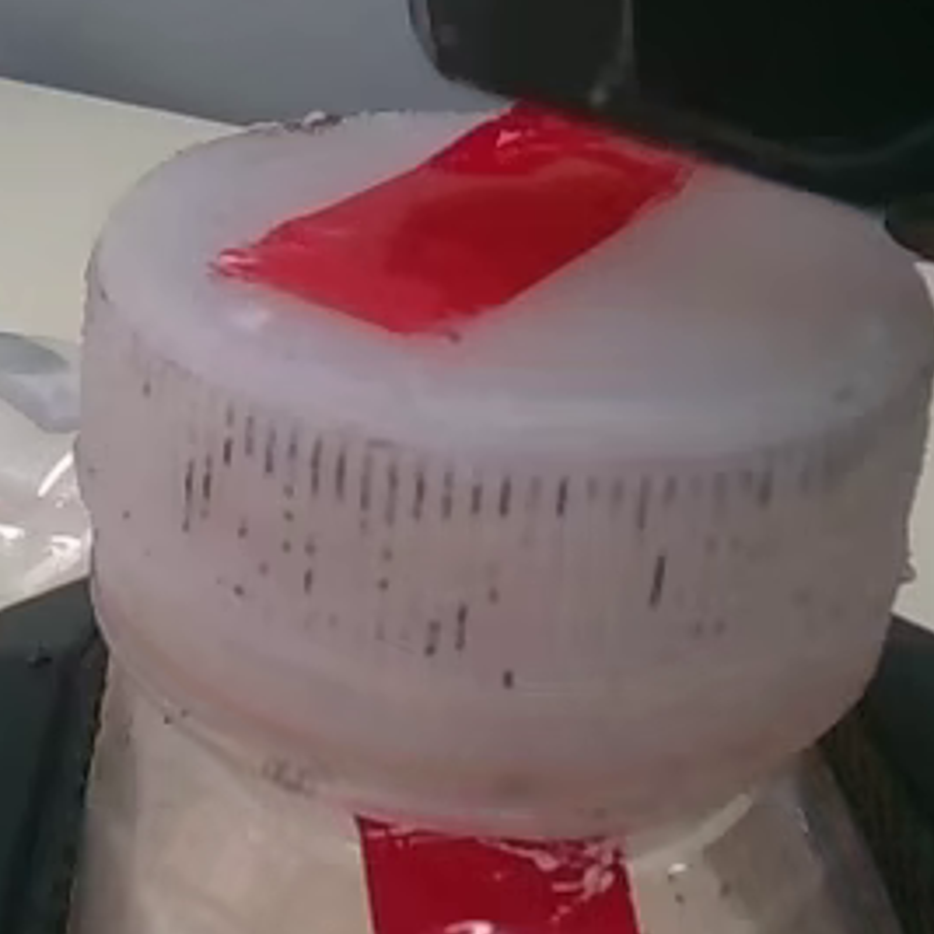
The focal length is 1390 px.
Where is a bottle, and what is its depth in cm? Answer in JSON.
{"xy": [501, 736], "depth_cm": 6.0}
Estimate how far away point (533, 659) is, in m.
0.058
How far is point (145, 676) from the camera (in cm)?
6.9
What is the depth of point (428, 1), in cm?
6.9
